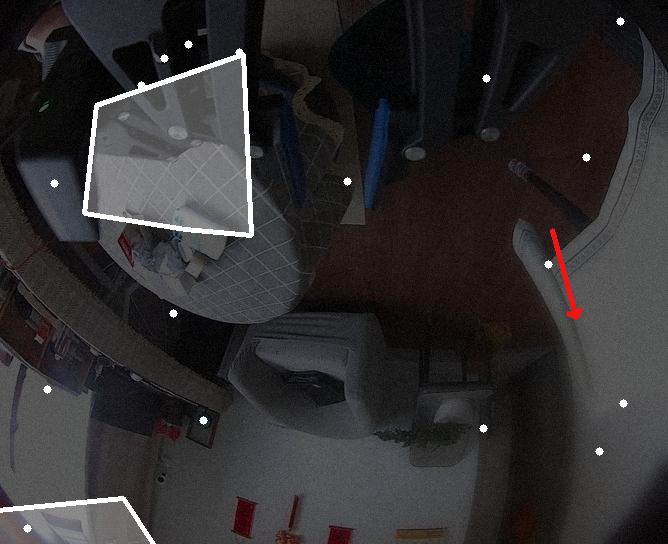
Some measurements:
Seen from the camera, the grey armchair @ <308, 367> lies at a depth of 116.9 centimeters.
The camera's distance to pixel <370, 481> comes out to 113.1 centimeters.
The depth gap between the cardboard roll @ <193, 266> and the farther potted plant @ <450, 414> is 73.0 centimeters.
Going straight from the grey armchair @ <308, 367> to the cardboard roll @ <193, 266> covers 97.6 centimeters.
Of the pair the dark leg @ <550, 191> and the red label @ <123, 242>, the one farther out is the dark leg.
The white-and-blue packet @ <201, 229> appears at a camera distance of 28.1 centimeters.
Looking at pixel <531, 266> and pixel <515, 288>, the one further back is pixel <515, 288>.
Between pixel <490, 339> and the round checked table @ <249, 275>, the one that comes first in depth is the round checked table @ <249, 275>.
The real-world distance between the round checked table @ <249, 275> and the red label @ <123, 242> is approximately 21.3 centimeters.
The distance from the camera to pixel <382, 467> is 118.3 centimeters.
